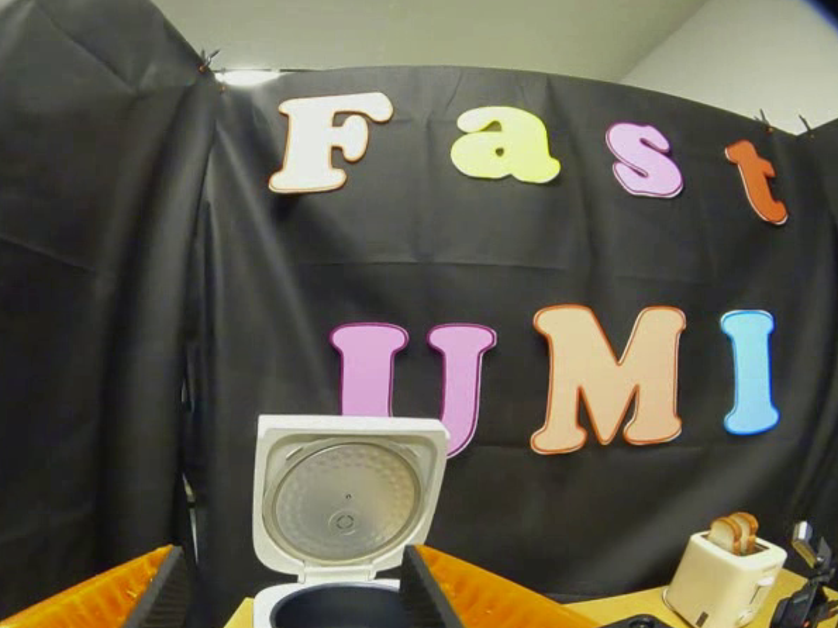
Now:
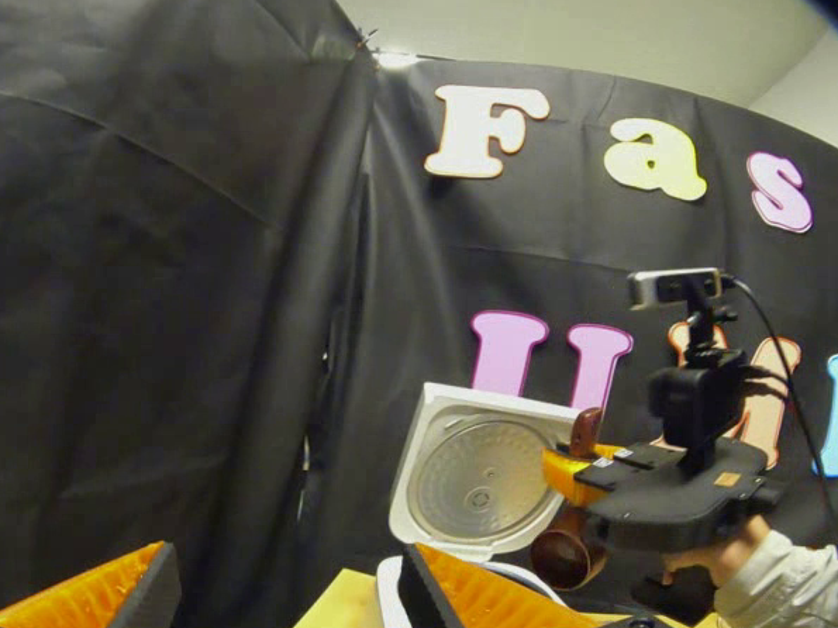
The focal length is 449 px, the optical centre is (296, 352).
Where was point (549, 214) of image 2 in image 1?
[397, 218]
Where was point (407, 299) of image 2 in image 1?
[260, 323]
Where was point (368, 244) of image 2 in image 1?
[213, 273]
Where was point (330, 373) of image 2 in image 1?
[193, 409]
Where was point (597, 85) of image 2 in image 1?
[443, 78]
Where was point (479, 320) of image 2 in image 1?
[338, 335]
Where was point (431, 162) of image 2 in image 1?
[275, 181]
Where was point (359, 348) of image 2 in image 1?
[217, 379]
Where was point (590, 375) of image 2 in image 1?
[457, 375]
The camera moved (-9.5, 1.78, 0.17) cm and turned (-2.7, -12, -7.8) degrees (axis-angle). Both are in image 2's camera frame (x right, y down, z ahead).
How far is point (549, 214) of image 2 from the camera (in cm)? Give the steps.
Match in image 1: (397, 218)
Lens distortion: too large to triangulate
Depth by eye ≈ 74.7 cm
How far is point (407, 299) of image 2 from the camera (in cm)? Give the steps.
Match in image 1: (260, 323)
Lens distortion: too large to triangulate
Depth by eye ≈ 87.0 cm
